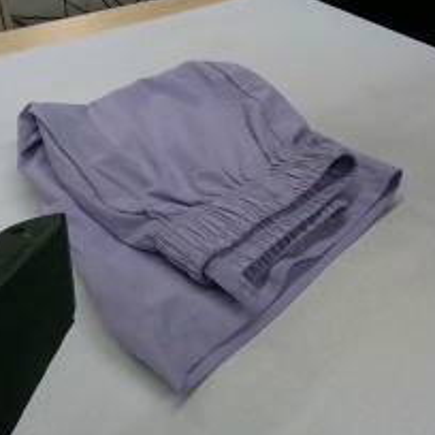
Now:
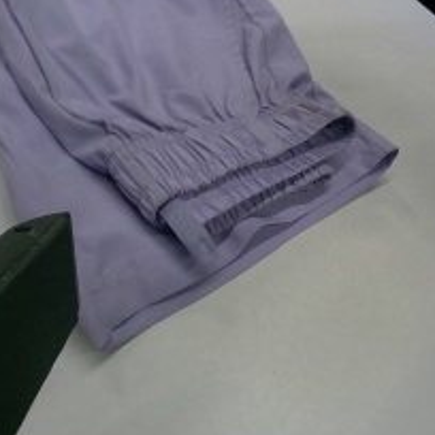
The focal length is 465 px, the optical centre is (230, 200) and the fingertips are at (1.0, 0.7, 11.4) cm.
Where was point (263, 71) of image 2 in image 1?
[267, 135]
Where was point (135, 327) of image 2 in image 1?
[205, 369]
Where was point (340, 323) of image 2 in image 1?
[383, 332]
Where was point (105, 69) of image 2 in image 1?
[137, 168]
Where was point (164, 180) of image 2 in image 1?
[202, 245]
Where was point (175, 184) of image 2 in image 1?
[212, 246]
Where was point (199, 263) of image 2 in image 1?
[245, 306]
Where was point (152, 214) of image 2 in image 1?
[198, 274]
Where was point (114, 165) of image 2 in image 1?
[160, 242]
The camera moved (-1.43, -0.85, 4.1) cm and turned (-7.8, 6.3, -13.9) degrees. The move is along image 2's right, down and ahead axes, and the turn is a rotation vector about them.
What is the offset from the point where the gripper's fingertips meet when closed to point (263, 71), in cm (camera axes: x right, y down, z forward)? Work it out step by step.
Same point in image 1: (267, 135)
Lens distortion: small
With the camera's turn undone = (267, 135) rotated by (7.8, -6.3, 13.9) degrees = (239, 75)
Shift in x = 239 − 263 = -24 px
Pixels from centre = 239 − 230 = 9 px
Depth = (focal length × move right − pixels from centre × move ahead) ÷ shift = (465 × (-1.43) − 9 × 4.1) ÷ (-24) = (-664.95 − 36.9) ÷ (-24) = -701.85 ÷ (-24) = 29.2 cm
Right of the camera = (x − centre x) × depth ÷ focal length = (263 − 230) × 29.2 ÷ 465 = 2.1 cm
Down from the camera = (y − centre y) × depth ÷ focal length = (71 − 200) × 29.2 ÷ 465 = -8.1 cm
From the fingertips = (right, down, depth) − fingertips = (2.1, -8.1, 29.2) − (1.0, 0.7, 11.4) = (1.1, -8.8, 17.8) cm
If I closed now, would that point be between the fingertips? no
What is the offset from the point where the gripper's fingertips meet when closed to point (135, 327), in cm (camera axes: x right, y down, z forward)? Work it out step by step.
Same point in image 1: (205, 369)
Lens distortion: small
With the camera's turn undone = (205, 369) rotated by (7.8, -6.3, 13.9) degrees = (124, 286)
Shift in y = 286 − 327 = -41 px
Pixels from centre = 286 − 200 = 86 px
Depth = (focal length × move down − pixels from centre × move ahead) ÷ shift = (465 × (-0.85) − 86 × 4.1) ÷ (-41) = (-395.25 − 352.6) ÷ (-41) = -747.85 ÷ (-41) = 18.2 cm
Right of the camera = (x − centre x) × depth ÷ focal length = (135 − 230) × 18.2 ÷ 465 = -3.7 cm
Down from the camera = (y − centre y) × depth ÷ focal length = (327 − 200) × 18.2 ÷ 465 = 5.0 cm
From the fingertips = (right, down, depth) − fingertips = (-3.7, 5.0, 18.2) − (1.0, 0.7, 11.4) = (-4.7, 4.3, 6.8) cm
If I closed now, would that point be between the fingertips? no
